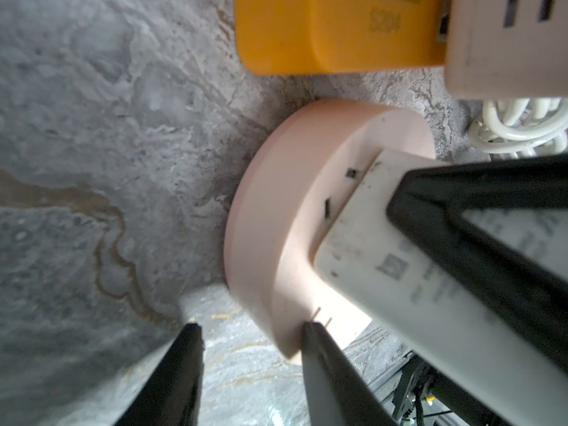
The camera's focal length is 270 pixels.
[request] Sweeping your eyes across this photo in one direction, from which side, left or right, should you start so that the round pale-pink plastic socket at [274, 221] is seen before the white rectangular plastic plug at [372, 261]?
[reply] Left.
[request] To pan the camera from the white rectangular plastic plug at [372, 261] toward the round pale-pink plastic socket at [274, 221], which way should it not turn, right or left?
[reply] Right.
